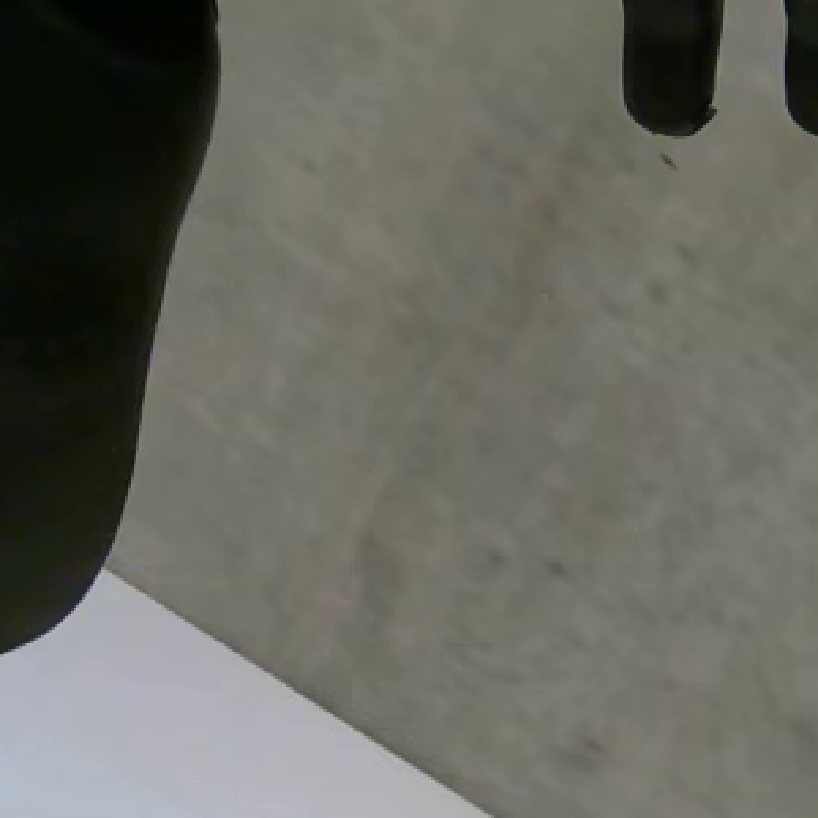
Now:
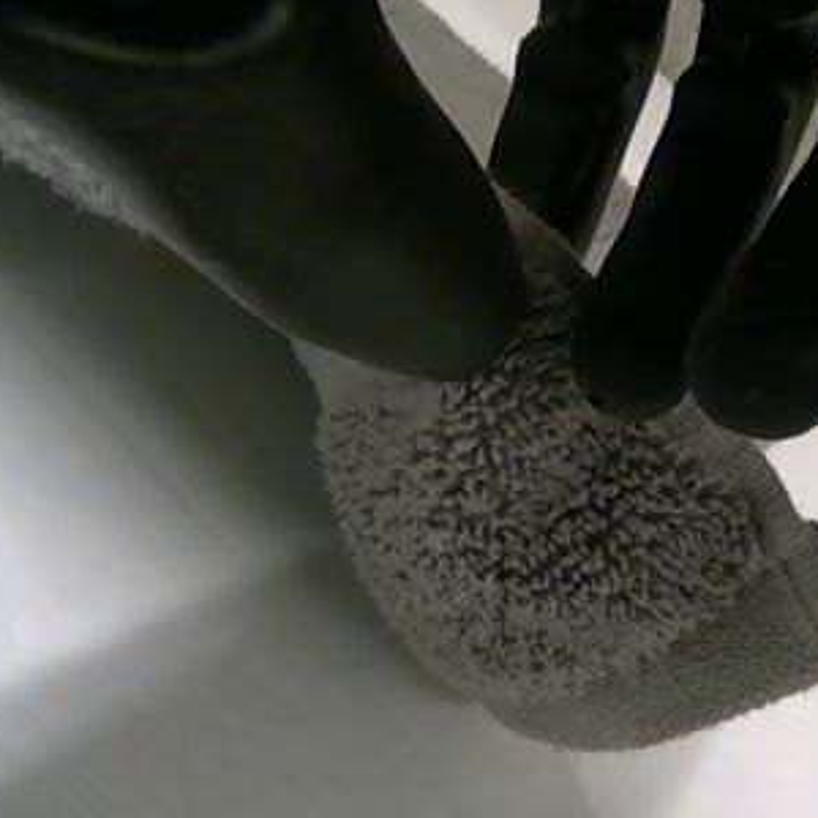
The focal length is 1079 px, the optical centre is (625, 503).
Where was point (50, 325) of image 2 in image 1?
out of view
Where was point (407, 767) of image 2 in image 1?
out of view
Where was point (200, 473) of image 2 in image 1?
out of view
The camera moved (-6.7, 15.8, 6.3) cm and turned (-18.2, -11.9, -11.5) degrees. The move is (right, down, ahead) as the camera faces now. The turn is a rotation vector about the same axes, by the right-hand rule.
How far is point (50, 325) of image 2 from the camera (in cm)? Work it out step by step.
In image 1: out of view, so can't triangulate
Depth by eye ≈ 22.2 cm
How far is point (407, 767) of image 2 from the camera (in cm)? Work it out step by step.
In image 1: out of view, so can't triangulate
Depth by eye ≈ 20.2 cm
